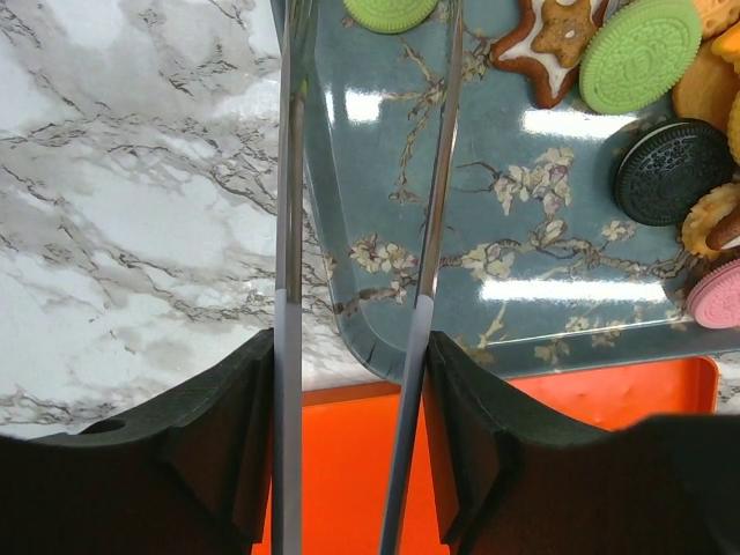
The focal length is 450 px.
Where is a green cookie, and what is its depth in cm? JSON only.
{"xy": [638, 54], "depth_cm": 17.1}
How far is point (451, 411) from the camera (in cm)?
9.4
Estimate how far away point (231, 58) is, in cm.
20.4
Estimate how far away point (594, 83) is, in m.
0.179
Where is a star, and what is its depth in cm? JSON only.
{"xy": [555, 35], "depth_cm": 17.6}
